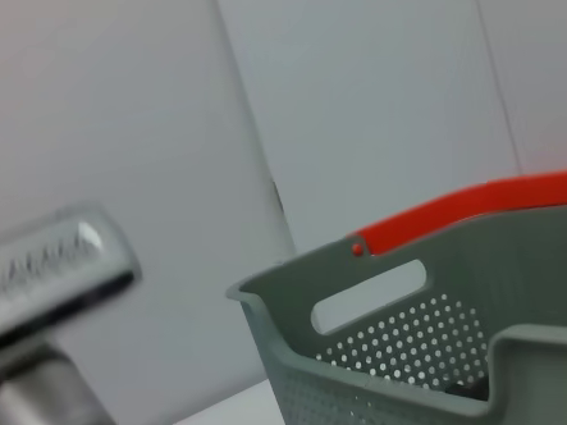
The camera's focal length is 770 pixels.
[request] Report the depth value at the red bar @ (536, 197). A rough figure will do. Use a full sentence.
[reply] From where the picture was taken, the red bar @ (536, 197) is about 59 cm away.
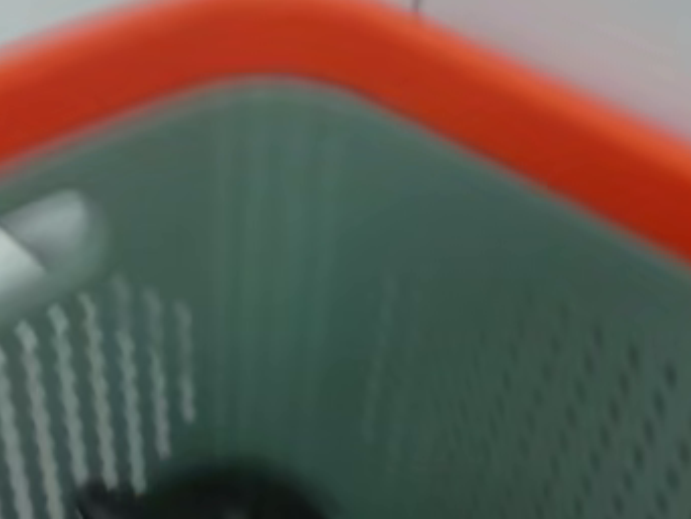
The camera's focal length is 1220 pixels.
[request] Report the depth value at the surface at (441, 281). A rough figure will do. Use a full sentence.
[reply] From where the picture was taken, the surface at (441, 281) is about 34 cm away.
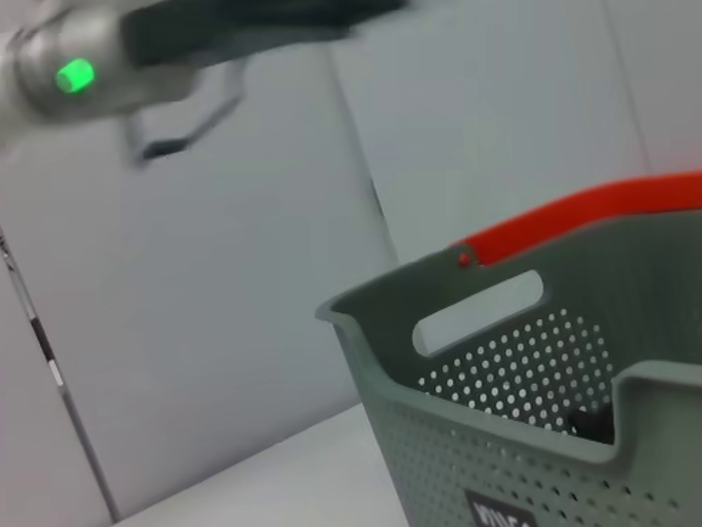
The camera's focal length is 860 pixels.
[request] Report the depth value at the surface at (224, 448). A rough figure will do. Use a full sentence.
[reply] From where the picture was taken, the surface at (224, 448) is about 92 cm away.
